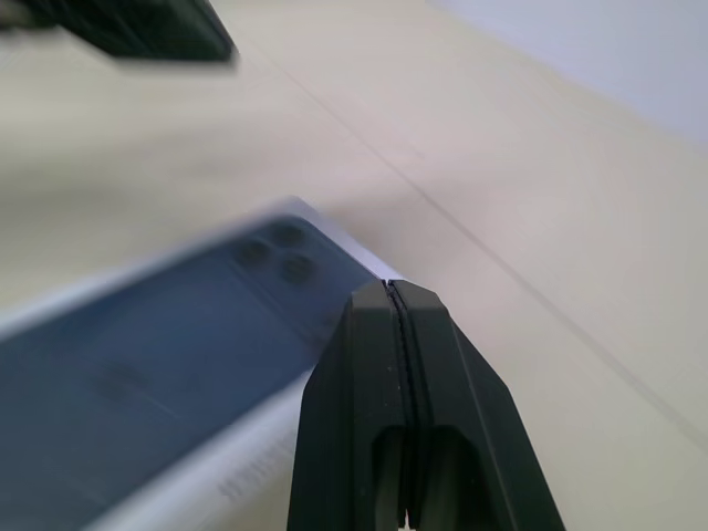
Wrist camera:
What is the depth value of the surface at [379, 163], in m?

0.305 meters

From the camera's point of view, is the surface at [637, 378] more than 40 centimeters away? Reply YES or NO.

NO

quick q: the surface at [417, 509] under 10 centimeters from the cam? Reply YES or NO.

YES

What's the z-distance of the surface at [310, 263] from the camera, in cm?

20.2 centimeters

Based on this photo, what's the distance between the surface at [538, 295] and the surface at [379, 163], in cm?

13.9 centimeters

